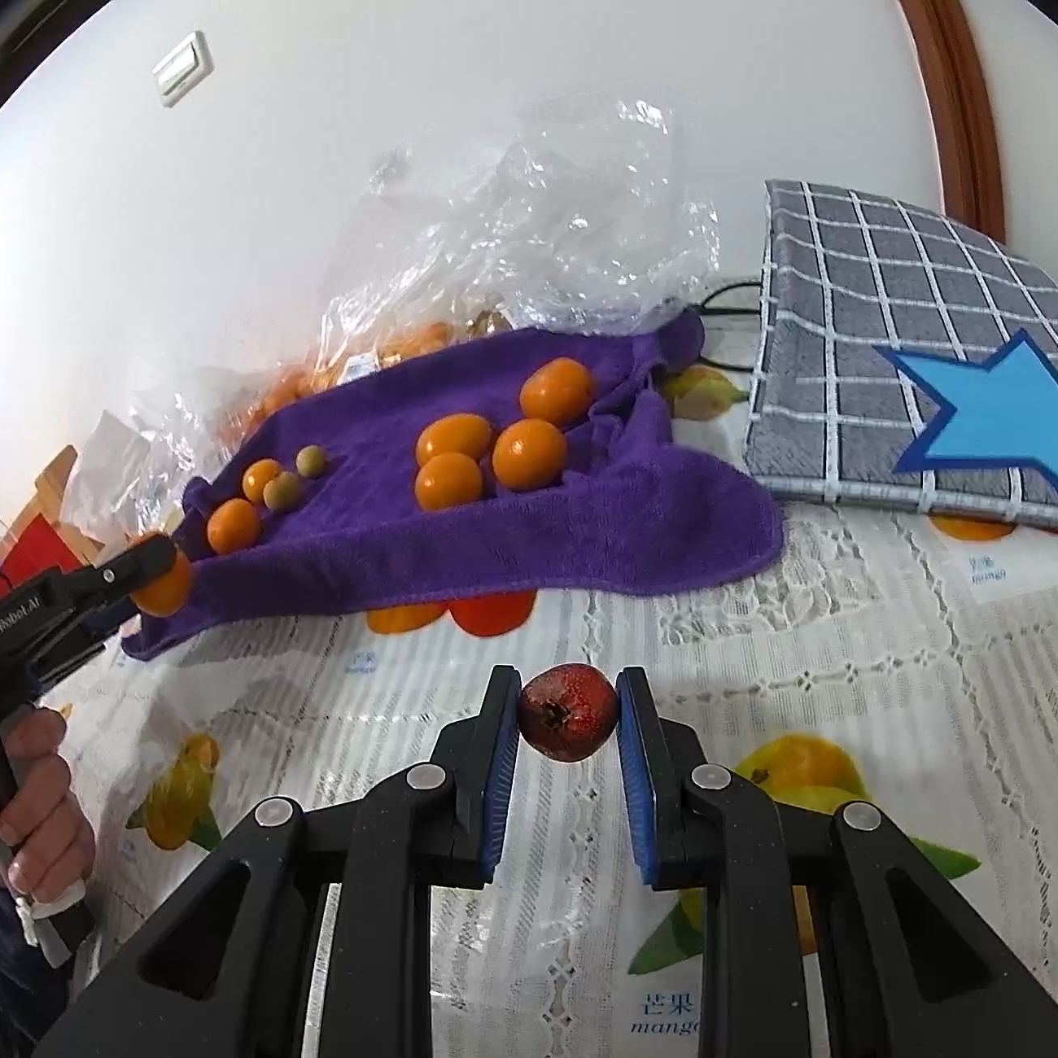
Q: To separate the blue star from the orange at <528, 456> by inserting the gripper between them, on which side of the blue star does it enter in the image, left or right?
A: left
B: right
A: A
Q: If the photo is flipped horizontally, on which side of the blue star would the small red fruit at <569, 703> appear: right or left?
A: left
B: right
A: B
